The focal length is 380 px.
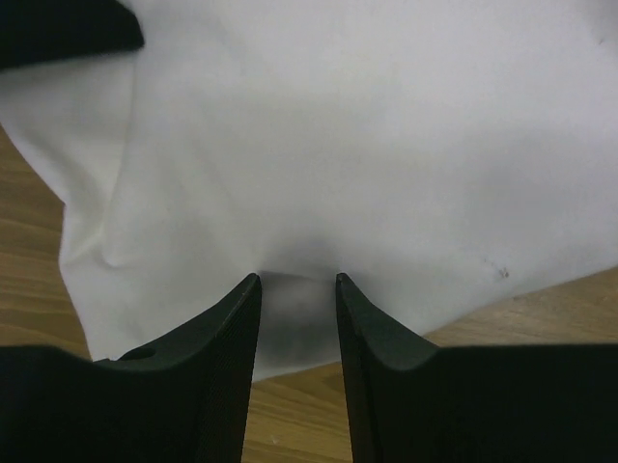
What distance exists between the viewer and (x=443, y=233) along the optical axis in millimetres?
152

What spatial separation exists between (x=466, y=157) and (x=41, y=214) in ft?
0.648

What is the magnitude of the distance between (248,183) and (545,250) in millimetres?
122

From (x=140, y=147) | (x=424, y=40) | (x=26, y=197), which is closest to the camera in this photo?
(x=424, y=40)

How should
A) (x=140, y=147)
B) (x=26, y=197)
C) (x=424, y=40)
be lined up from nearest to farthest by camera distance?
(x=424, y=40), (x=140, y=147), (x=26, y=197)

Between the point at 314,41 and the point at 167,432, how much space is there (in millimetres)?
134

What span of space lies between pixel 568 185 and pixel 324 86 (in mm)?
99

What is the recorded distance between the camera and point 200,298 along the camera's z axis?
0.175 metres

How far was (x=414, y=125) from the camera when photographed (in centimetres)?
14.5

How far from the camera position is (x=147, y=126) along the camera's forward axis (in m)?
0.154

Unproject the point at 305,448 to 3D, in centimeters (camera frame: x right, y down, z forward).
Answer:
(-0.3, 10.9, 19.1)

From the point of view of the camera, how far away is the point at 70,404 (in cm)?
3.9

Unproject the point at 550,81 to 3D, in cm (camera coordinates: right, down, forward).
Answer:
(8.7, -5.5, 13.6)

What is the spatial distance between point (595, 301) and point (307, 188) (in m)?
0.130

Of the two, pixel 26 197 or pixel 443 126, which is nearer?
pixel 443 126

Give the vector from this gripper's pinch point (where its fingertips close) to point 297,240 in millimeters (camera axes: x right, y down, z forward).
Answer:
(0, -17, 10)

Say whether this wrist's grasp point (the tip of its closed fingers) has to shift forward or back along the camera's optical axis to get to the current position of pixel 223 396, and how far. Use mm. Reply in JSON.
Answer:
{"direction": "back", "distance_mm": 61}

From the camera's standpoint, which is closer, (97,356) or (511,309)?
(511,309)

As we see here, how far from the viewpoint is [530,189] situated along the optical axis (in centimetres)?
14.4

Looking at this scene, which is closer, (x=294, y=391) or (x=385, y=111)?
(x=385, y=111)

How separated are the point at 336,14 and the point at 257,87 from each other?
0.128ft

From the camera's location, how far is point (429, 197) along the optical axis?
0.150 metres

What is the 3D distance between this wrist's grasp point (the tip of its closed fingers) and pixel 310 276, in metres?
0.016

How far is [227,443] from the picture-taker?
91 mm

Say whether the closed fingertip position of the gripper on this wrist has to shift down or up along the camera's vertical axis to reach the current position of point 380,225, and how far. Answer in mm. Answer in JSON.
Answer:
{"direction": "up", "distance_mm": 23}

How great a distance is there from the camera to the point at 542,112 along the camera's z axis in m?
0.138

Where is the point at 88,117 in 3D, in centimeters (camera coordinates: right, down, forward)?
(-9.4, -4.9, 15.8)
